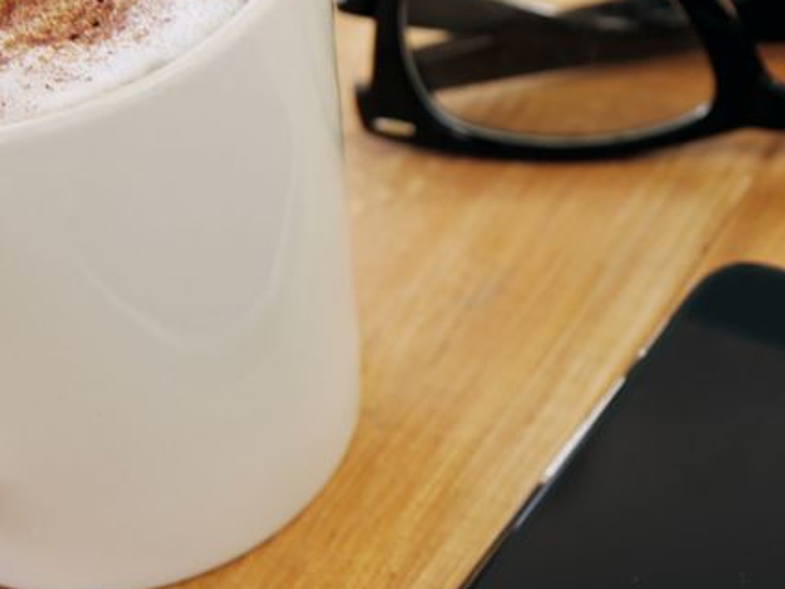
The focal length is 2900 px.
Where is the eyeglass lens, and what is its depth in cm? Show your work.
Location: (554, 45)
Edges: (402, 12), (715, 80)
Apparent size = sqrt((715 - 402)**2 + (80 - 12)**2) = 320 px
Physical size ~ 5.3 cm
Distance = focal length * physical size / apparent size = 2900 * 5.3 / 320 = 48.0 cm
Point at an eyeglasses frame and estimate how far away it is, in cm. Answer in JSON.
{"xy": [745, 60], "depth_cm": 46.4}
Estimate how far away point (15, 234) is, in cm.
36.2
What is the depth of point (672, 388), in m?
0.426
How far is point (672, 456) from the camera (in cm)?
41.7
